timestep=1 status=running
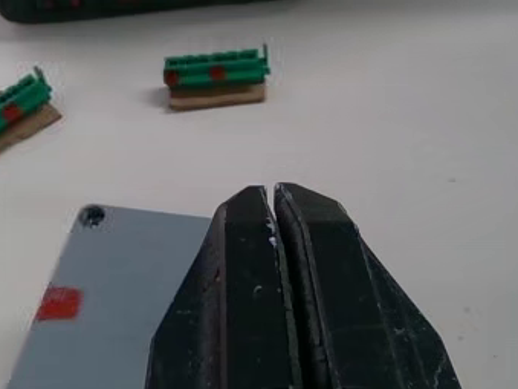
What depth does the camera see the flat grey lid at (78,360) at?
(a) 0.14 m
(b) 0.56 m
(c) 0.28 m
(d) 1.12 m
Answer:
(a)
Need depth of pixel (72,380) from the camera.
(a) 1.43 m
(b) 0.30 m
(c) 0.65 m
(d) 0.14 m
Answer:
(d)
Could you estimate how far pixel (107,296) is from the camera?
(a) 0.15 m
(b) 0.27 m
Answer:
(a)
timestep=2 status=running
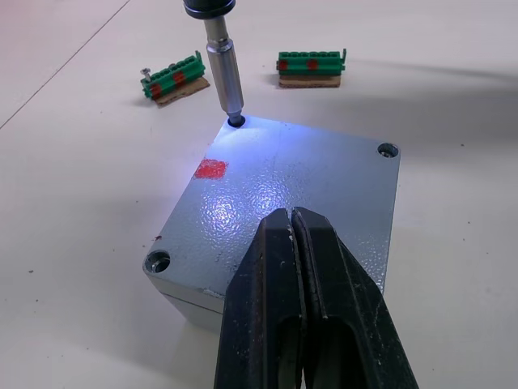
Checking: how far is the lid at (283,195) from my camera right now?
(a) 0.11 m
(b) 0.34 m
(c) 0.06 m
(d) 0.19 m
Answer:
(a)
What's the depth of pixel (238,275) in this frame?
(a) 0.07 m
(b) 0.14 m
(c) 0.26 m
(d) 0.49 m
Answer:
(a)
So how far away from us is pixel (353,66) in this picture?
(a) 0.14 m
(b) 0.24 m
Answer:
(b)
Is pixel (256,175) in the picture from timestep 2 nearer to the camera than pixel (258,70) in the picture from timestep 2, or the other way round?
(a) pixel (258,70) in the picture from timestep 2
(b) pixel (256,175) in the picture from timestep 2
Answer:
(b)
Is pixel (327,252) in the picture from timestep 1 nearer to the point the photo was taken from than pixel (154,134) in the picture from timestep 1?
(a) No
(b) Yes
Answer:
(b)
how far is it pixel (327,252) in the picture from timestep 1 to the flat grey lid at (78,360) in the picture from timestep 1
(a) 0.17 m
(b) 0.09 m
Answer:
(b)
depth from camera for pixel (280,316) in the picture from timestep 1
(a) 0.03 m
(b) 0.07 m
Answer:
(b)
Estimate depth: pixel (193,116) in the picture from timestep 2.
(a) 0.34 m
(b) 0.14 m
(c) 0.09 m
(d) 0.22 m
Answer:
(d)
